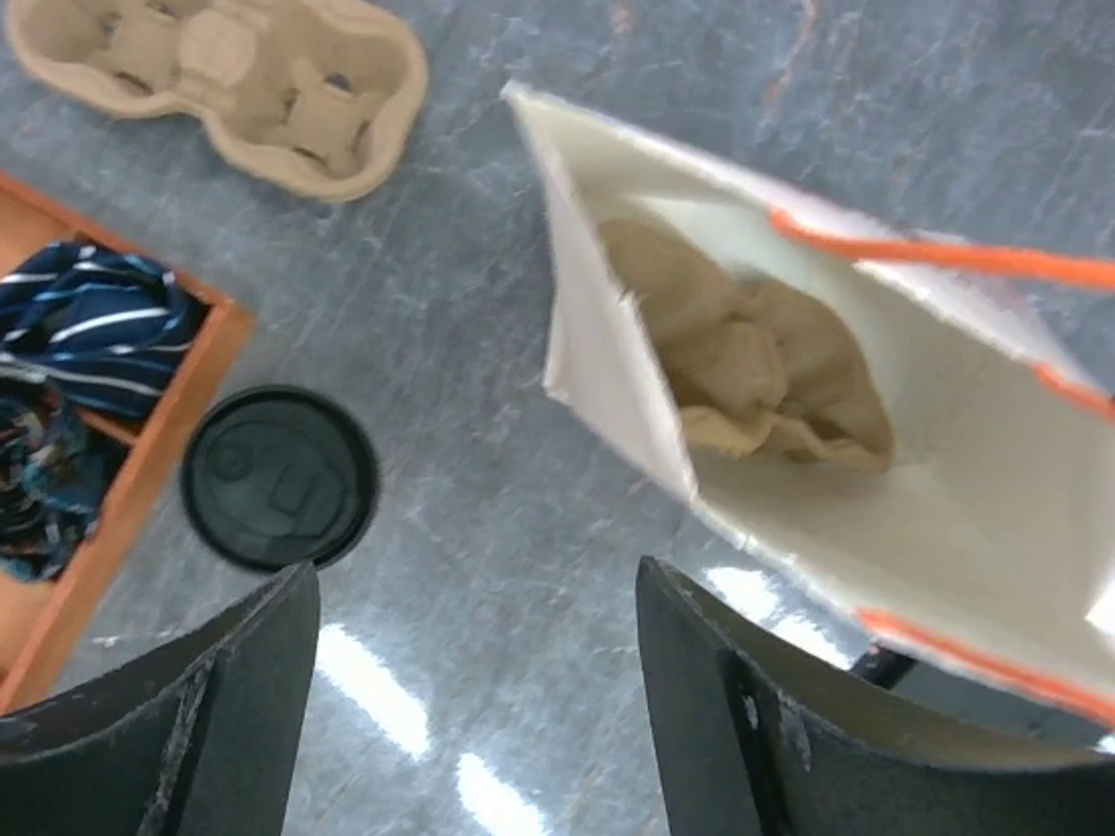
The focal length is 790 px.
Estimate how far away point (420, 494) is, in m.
0.453
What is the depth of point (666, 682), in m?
0.125
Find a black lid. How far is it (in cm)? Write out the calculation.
Pixel: (279, 488)
Edge pixels: (183, 479), (378, 479)
Apparent span = 378 - 183 = 195 px
Real span: about 8.5 cm
Depth = focal length * real span / apparent span = 790 * 8.5 / 195 = 34.4 cm
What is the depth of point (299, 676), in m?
0.134
